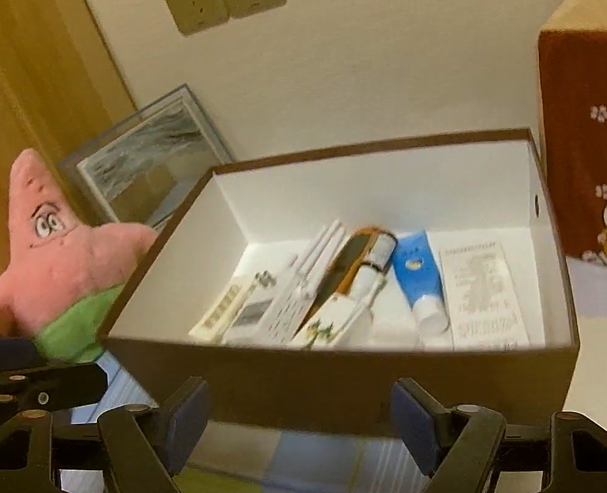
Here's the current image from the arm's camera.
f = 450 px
farther from camera (the spot at [24, 196] vs the spot at [222, 3]): spot at [222, 3]
the spot at [24, 196] ↔ the spot at [378, 323] distance (inches): 16.4
the spot at [479, 63] depth value (inches): 20.2
distant one of the spot at [437, 385], the spot at [476, 250]: spot at [476, 250]
